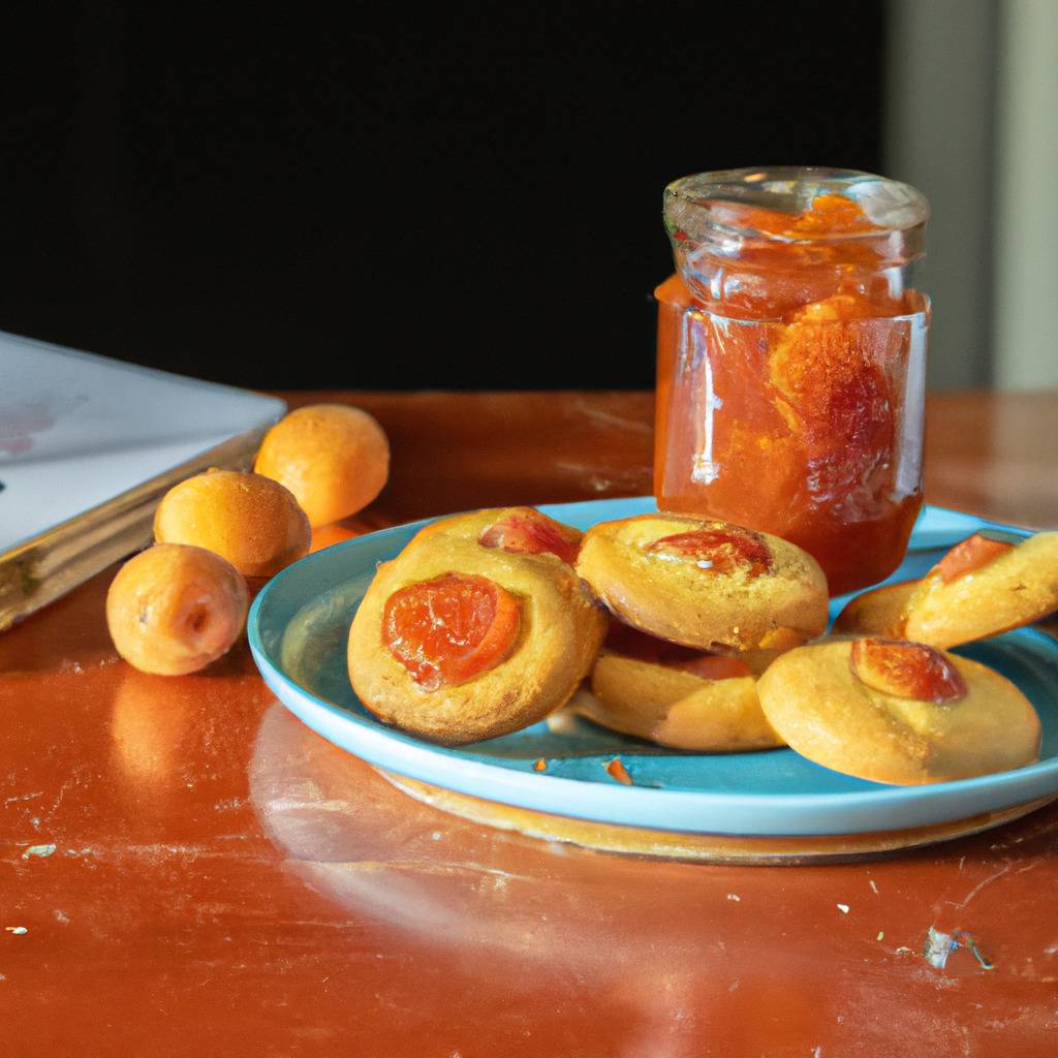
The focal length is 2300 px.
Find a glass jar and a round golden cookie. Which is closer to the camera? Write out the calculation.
Glass jar: at (797, 361), depth: about 57.9 cm
Round golden cookie: at (897, 720), depth: about 48.9 cm
Depths: 48.9 < 57.9
Closer to the camera: round golden cookie
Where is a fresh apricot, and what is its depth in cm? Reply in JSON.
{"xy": [236, 521], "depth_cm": 62.3}
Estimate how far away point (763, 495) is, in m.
0.589
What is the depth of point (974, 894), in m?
0.481
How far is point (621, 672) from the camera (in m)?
0.515
